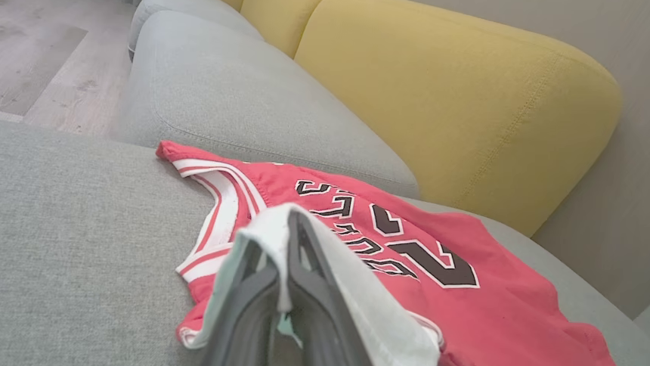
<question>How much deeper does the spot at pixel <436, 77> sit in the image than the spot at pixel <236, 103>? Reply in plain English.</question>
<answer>The difference in camera distance, the spot at pixel <436, 77> minus the spot at pixel <236, 103>, is 25.1 centimetres.</answer>
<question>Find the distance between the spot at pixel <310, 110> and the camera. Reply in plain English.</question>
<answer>The spot at pixel <310, 110> is at a depth of 76.7 centimetres.</answer>
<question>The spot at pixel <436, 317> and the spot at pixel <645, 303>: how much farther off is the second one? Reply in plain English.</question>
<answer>Seen from the camera, the spot at pixel <645, 303> lies further off than the spot at pixel <436, 317> by about 56.2 centimetres.</answer>
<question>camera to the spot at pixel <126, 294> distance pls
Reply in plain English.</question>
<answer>The picture puts the spot at pixel <126, 294> at a depth of 18.4 centimetres.</answer>
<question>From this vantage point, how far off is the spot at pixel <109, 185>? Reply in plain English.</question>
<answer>The spot at pixel <109, 185> appears at a camera distance of 26.0 centimetres.</answer>
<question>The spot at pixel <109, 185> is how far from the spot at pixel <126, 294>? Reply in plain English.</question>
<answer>As the crow flies, the spot at pixel <126, 294> to the spot at pixel <109, 185> is 11.1 centimetres.</answer>
